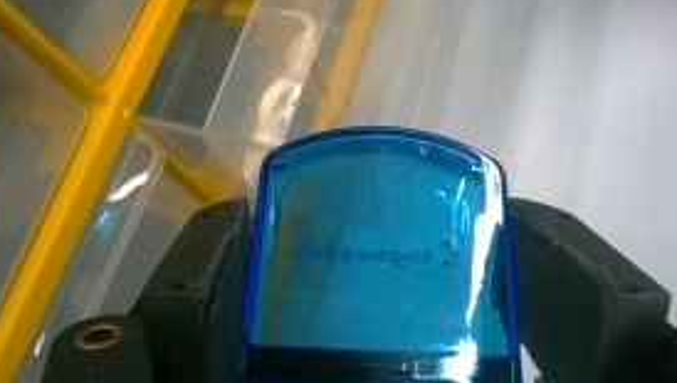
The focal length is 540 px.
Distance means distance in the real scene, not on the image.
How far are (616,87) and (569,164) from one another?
6.8 centimetres

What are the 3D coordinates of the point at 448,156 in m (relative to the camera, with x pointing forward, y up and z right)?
(0.094, 0.006, 0.019)

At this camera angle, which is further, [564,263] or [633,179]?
[633,179]

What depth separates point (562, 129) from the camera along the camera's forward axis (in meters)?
0.38

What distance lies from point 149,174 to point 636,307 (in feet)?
0.56

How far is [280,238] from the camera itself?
89 mm

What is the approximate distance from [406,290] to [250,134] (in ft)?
0.48

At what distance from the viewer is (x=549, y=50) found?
1.313ft

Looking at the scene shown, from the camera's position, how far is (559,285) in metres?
0.08

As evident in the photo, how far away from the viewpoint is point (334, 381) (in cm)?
7.8

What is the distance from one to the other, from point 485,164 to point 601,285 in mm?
30

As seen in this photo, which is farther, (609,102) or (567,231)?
(609,102)

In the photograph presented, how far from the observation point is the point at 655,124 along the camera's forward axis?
0.36 m

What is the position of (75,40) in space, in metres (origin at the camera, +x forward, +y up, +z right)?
(0.169, 0.048, -0.083)

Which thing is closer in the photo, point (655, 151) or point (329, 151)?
point (329, 151)

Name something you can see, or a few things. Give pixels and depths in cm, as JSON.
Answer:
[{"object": "blue case", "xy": [376, 268], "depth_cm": 8.7}]

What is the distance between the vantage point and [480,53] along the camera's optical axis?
1.350 feet

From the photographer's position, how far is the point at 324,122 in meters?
0.39
